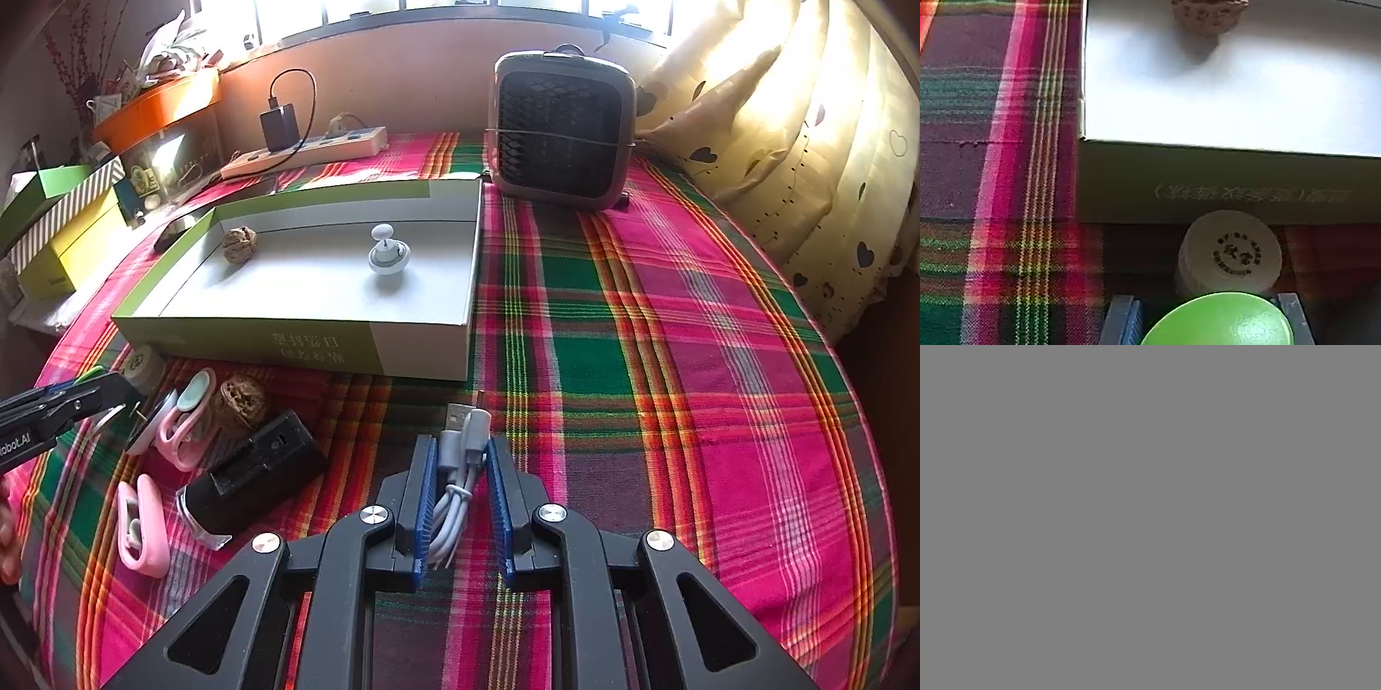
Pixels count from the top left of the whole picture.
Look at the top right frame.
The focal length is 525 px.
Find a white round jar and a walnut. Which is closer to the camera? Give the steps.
White round jar: pixel (1230, 256), depth ≈ 13.4 cm
Walnut: pixel (1209, 1), depth ≈ 20.2 cm
Compare the depths: 13.4 < 20.2
Closer to the camera: white round jar
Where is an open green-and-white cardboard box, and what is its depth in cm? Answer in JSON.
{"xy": [1331, 185], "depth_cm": 15.0}
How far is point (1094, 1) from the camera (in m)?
0.218
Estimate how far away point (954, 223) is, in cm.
14.2
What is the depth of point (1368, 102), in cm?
21.6
